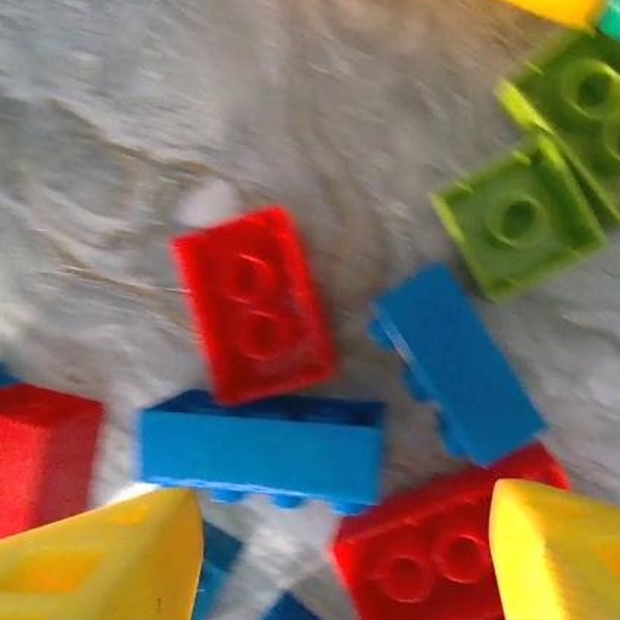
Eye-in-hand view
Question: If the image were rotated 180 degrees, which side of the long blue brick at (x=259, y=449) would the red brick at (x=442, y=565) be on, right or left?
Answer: Left.

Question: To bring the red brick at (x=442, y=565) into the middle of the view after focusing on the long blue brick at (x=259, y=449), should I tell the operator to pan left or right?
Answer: Right.

